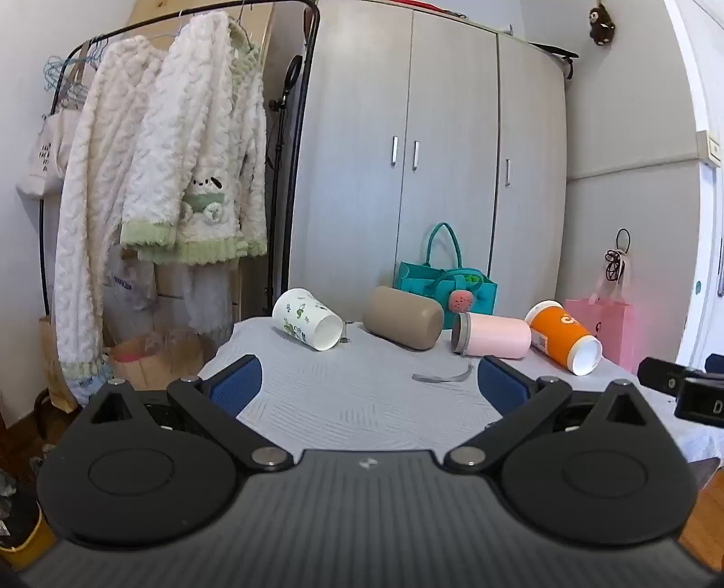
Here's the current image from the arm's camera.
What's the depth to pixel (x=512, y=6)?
56.4 in
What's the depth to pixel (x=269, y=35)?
39.1 in
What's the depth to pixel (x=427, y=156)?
41.5 in
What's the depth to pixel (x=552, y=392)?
3.4 in
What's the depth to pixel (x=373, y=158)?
40.4 in
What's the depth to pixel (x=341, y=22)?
36.1 in
